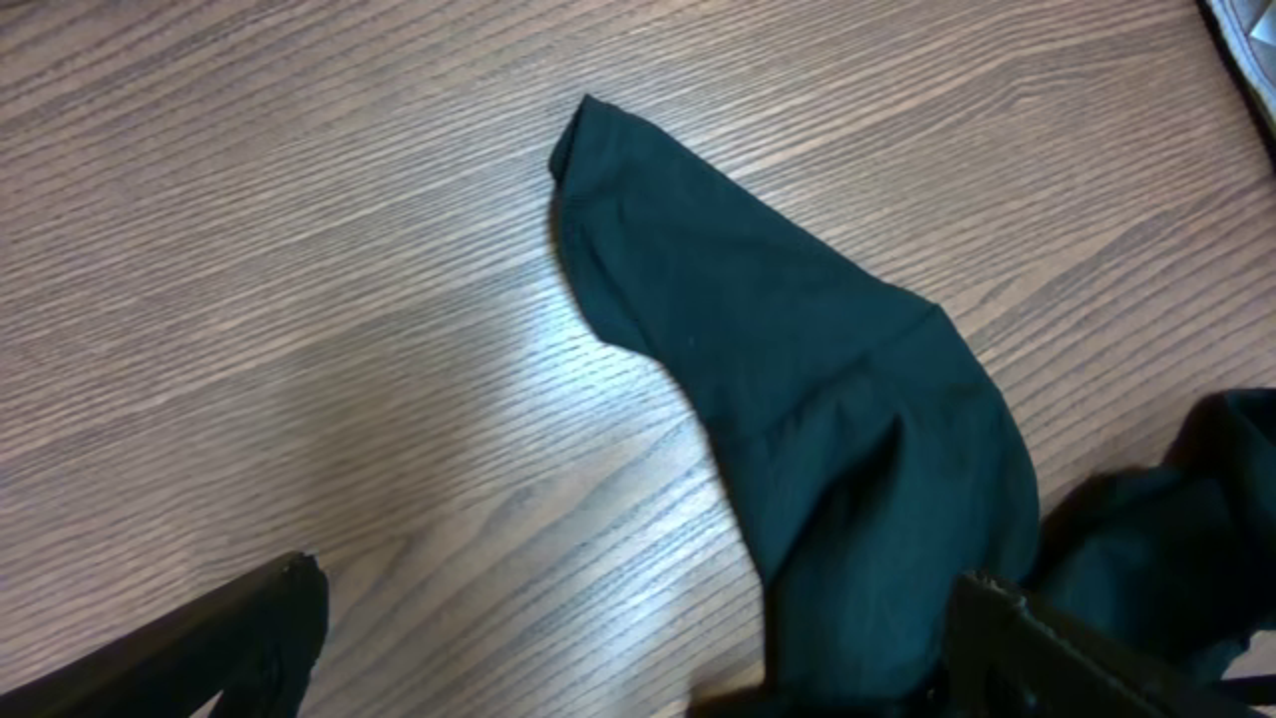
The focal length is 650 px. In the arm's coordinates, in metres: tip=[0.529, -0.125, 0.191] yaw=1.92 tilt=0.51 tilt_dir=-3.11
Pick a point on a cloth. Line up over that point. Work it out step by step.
Cloth: at (874, 467)
Where the gripper would land: (562, 446)
Error right in the picture ≈ 0.131 m
Error up in the picture ≈ -0.006 m
Picture right, in the arm's axes = (cos(yaw), sin(yaw)) = (cos(1.92), sin(1.92)) = (-0.342, 0.940)
Picture up, in the arm's axes = (-sin(yaw), cos(yaw)) = (-0.940, -0.342)
Move = error right × picture right + error up × picture up = 0.131 × (-0.342, 0.940) + (-0.006) × (-0.940, -0.342) = (-0.039, 0.125) m
Target = tip + move = (0.529, -0.125) + (-0.039, 0.125) = (0.490, 0.000) m
Distance to move = √((-0.039)² + 0.125²) = 0.131 m
Already lined up (within 0.02 m)? 0.131 ≥ 0.02, so no
